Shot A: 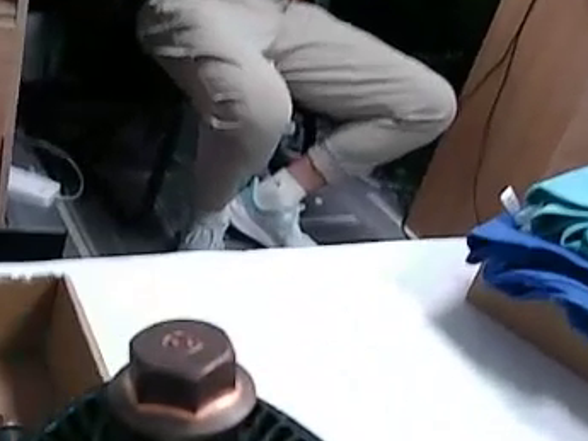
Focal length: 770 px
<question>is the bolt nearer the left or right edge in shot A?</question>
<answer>left</answer>
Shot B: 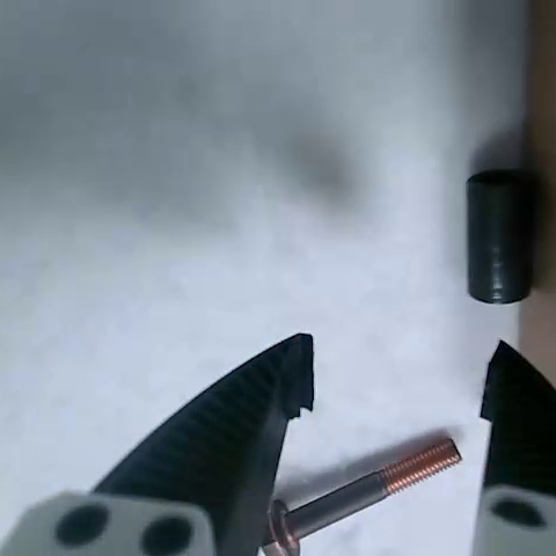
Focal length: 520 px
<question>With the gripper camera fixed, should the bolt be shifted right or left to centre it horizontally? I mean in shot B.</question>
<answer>left</answer>
